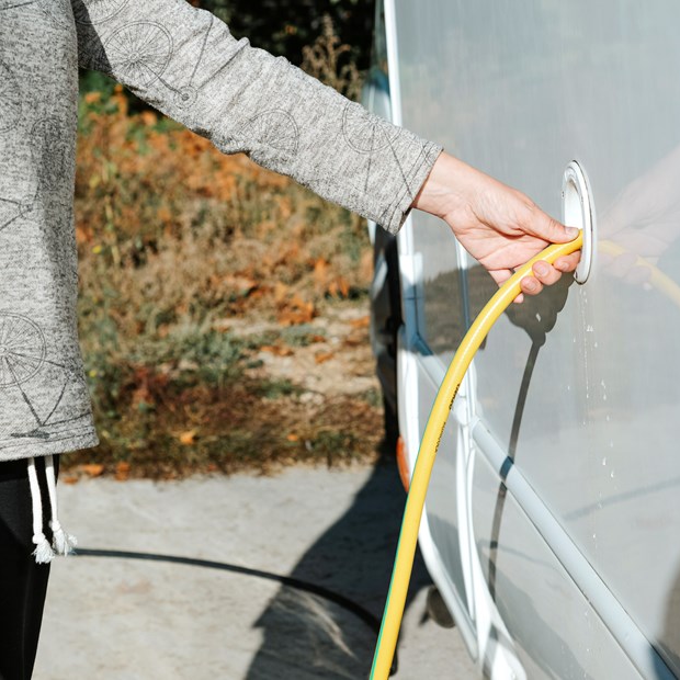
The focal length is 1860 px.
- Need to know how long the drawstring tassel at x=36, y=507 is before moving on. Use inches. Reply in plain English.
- The estimated length of the drawstring tassel at x=36, y=507 is 3.9 in.
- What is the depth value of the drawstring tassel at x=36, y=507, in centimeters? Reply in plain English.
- The drawstring tassel at x=36, y=507 has a depth from the camera of 172.7 cm.
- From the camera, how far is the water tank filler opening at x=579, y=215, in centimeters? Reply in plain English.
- The estimated depth of the water tank filler opening at x=579, y=215 from the camera is 162.6 cm.
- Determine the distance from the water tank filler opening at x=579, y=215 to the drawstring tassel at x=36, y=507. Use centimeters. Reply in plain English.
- The vector from the water tank filler opening at x=579, y=215 to the drawstring tassel at x=36, y=507 has a length of 57.0 cm.
